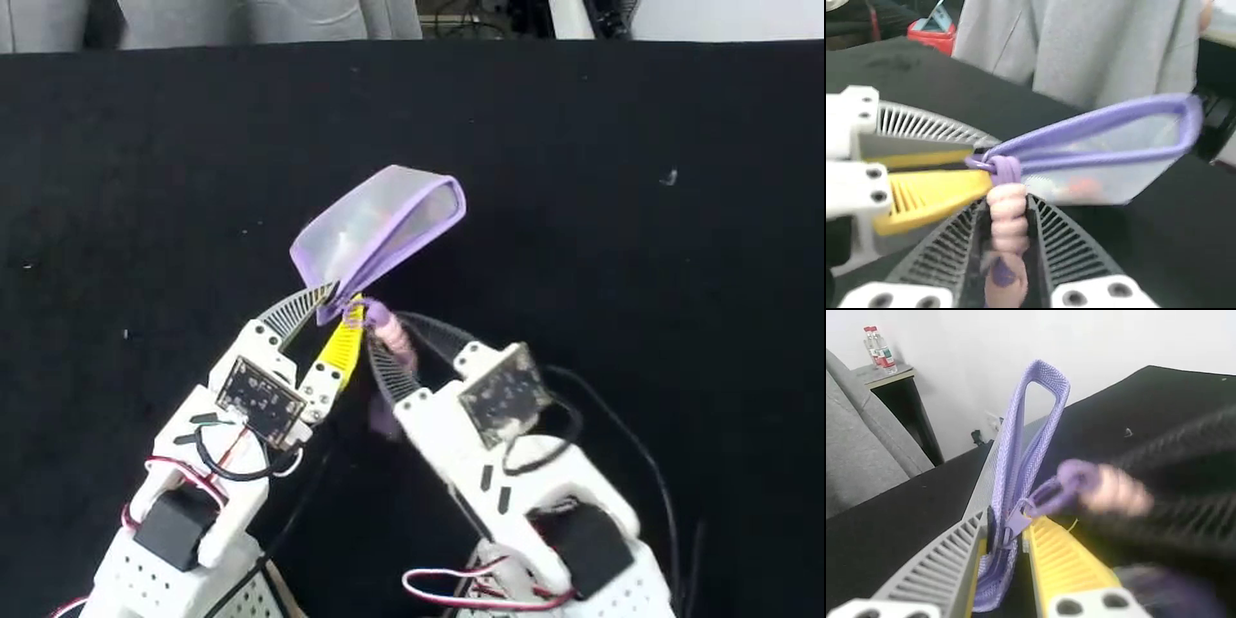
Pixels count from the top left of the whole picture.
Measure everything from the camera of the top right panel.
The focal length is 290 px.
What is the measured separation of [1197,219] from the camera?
0.31m

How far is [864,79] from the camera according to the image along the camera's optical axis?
499mm

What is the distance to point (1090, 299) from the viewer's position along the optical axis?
7.5cm

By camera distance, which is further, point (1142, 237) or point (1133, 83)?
point (1133, 83)

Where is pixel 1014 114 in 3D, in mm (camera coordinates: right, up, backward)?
(-20, 52, -438)

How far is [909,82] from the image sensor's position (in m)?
0.50

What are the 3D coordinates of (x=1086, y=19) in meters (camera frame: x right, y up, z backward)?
(0.117, 0.256, -0.580)

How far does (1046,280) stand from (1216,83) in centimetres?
155.5

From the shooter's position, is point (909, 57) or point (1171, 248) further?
point (909, 57)

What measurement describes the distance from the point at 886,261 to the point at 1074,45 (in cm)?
52.5

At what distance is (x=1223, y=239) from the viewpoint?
0.29m

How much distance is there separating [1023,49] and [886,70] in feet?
1.06

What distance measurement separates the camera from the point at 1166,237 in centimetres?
28.7

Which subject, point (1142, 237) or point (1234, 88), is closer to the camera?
point (1142, 237)

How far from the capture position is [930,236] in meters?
0.10

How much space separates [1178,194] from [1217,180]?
6.3 centimetres

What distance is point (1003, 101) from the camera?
46.6 centimetres
